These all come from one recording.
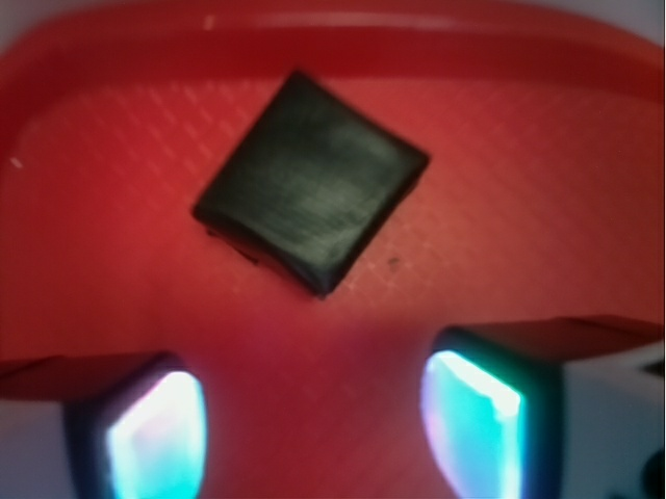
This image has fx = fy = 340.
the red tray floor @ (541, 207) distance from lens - 0.10 m
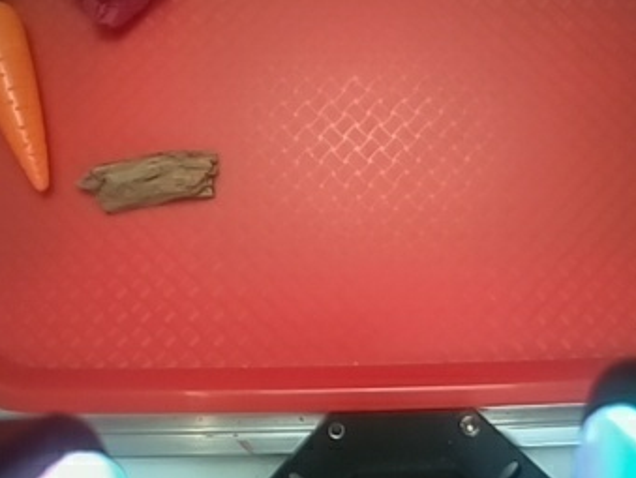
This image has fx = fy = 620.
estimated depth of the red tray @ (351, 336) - 0.28 m
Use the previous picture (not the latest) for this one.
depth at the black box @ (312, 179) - 0.09 m
